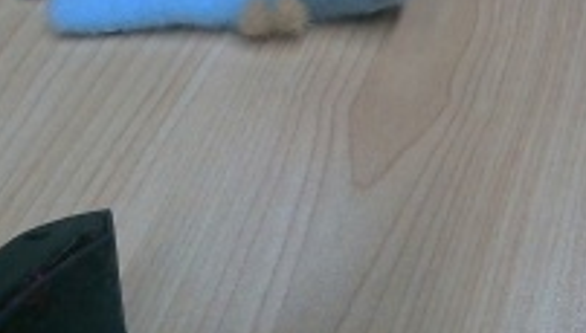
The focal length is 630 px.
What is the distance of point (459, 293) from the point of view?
12.1 cm

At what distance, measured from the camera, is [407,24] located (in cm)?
17.4

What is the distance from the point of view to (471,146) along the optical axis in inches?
5.66

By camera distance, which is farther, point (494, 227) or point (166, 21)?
point (166, 21)

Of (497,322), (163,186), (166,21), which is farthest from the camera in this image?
(166,21)

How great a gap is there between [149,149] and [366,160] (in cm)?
5.4

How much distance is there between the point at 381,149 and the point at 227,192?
0.121 ft

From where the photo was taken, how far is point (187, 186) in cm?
15.0

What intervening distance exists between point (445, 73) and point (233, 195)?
0.203 ft

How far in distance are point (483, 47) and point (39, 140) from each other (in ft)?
0.381

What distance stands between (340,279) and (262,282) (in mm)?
16

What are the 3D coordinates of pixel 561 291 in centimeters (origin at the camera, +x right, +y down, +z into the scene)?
(5.3, 2.4, 11.8)

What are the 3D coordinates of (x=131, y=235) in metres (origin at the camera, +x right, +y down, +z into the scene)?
(-0.035, 0.016, 0.144)

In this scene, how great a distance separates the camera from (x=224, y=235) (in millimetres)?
139

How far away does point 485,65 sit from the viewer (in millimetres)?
159

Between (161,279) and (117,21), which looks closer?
(161,279)

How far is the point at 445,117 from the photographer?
0.150 metres

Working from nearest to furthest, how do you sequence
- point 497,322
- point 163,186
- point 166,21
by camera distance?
point 497,322
point 163,186
point 166,21

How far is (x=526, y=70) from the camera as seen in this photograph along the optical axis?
15.6 centimetres

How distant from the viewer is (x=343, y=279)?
0.418 ft

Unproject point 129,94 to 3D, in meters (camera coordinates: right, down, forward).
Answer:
(-0.043, -0.019, 0.173)

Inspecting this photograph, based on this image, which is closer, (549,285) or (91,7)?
(549,285)

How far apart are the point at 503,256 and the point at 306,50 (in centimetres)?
8.0
